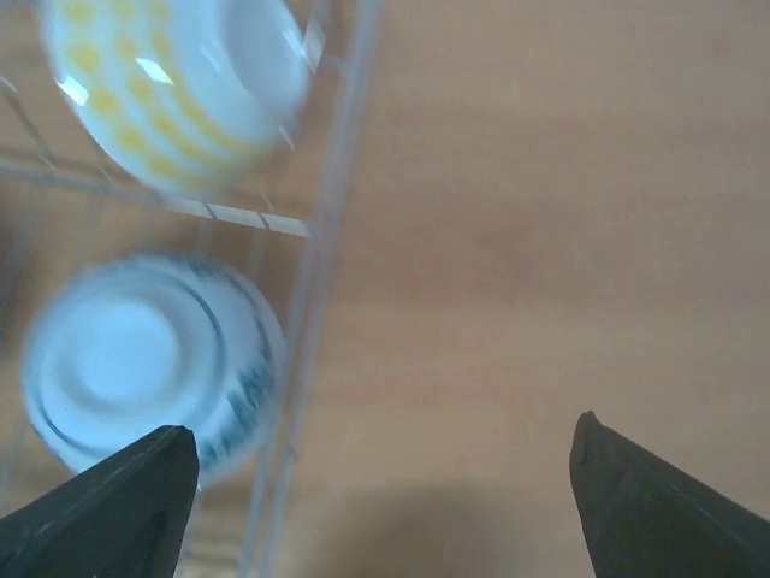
- State the up/down offset of the yellow daisy-print bowl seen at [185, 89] from the gripper's pointing line in the gripper's frame.
- up by 6.1 cm
- How far the fingers are from the dish rack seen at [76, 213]?
- 26.7 cm
- lateral offset of the yellow daisy-print bowl from the gripper fingers?
- left by 7.9 cm
- How far does the camera sit from the yellow daisy-print bowl?
- 18.5 cm
